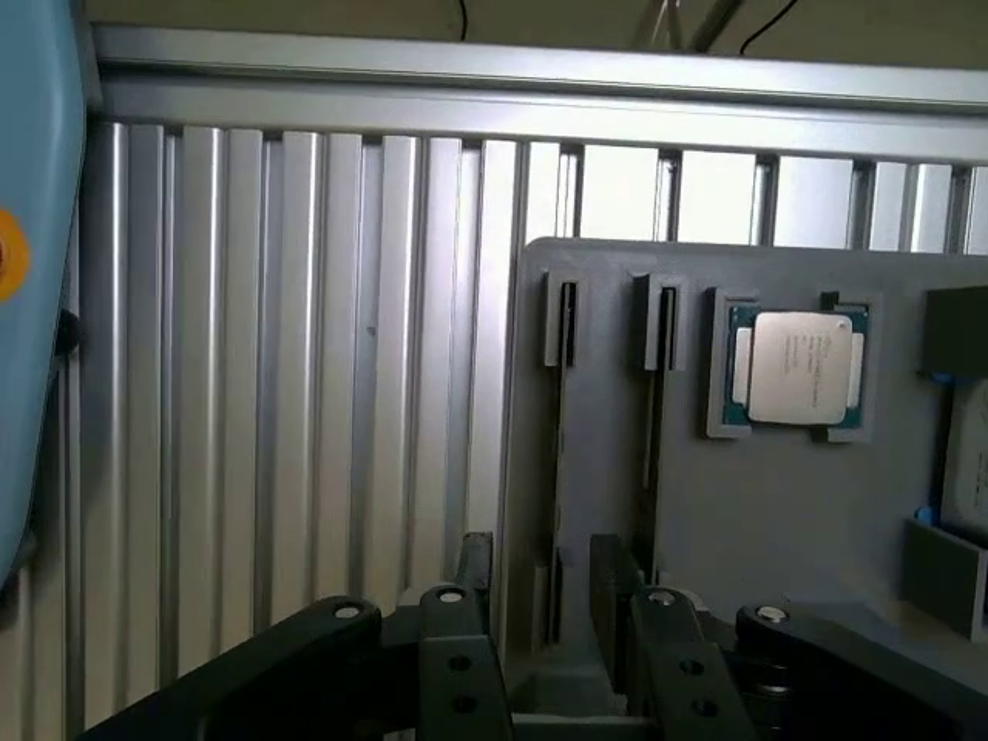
the processor chip at 800,351 grasp width = 1.5 in
measured depth of the processor chip at 800,351 = 8.9 in
